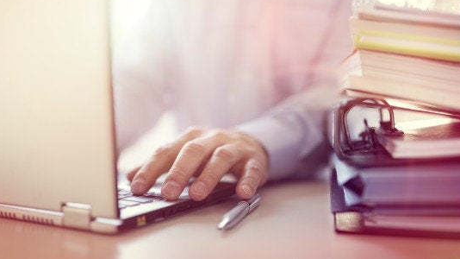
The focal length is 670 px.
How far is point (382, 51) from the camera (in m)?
0.797
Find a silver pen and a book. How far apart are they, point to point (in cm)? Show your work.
Silver pen: at (239, 212), depth ≈ 89.1 cm
Book: at (419, 47), depth ≈ 79.1 cm
Gap across the image ≈ 29.6 cm
Depth gap = 89.1 − 79.1 = 10.0 cm
Straight-line distance = √(gap across the image² + depth gap²) = √(29.6² + 10.0²) = 31.2 cm
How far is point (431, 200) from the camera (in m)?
0.762
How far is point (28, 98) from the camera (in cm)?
82.2
